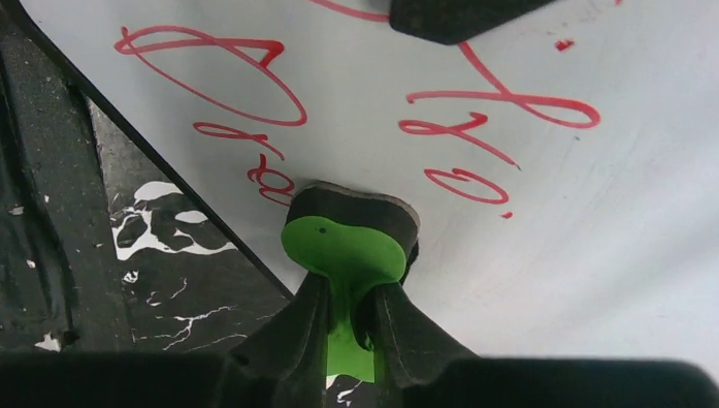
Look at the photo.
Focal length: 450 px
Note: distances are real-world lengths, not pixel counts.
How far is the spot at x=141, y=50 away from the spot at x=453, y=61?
Roughly 73 mm.
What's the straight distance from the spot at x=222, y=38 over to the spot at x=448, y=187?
Around 64 mm.
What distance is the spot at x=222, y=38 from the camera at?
About 99 mm.
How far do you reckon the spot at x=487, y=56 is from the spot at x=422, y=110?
Estimated: 19 mm.
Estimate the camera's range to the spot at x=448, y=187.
The spot at x=448, y=187 sits about 115 mm away.
